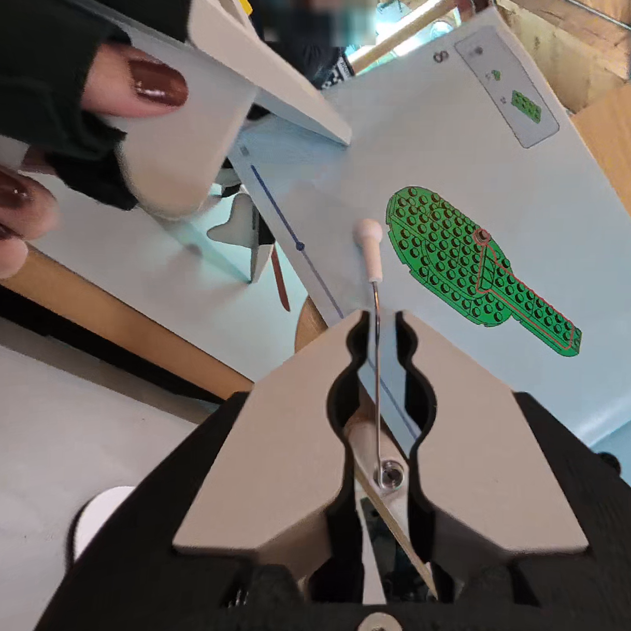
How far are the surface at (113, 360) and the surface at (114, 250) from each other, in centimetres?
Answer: 7.4 centimetres
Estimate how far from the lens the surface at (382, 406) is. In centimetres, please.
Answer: 15.4 centimetres
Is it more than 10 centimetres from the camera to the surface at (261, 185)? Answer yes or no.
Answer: yes
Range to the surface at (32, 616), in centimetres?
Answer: 19.0 centimetres
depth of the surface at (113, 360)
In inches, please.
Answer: 12.2 inches
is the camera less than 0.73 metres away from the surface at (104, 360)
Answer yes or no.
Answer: yes
